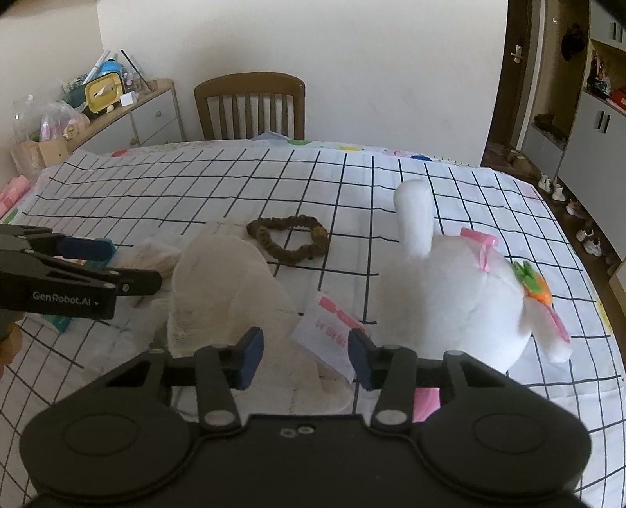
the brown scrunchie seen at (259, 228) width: 6.2 cm
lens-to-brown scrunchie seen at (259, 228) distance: 26.1 cm
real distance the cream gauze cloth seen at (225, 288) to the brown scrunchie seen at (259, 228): 9.4 cm
